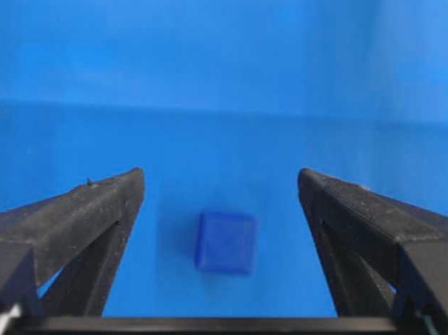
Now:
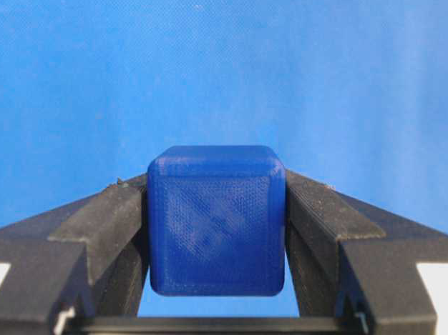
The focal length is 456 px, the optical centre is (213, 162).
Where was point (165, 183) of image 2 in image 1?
moved
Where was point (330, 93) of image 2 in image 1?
hidden
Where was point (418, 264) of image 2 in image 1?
moved
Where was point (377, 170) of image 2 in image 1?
hidden
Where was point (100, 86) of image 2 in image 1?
hidden
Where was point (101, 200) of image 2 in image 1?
on the gripper
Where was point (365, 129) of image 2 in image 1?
hidden
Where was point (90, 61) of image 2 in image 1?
hidden
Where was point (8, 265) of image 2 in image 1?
moved
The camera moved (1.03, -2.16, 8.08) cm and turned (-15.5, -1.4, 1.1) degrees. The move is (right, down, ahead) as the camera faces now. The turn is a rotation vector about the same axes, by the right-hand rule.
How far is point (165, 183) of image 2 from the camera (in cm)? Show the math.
In image 1: it moved, so can't triangulate
Estimated depth ≈ 12.2 cm
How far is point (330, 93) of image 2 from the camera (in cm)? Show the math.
In image 1: hidden, so can't triangulate
Estimated depth ≈ 26.1 cm
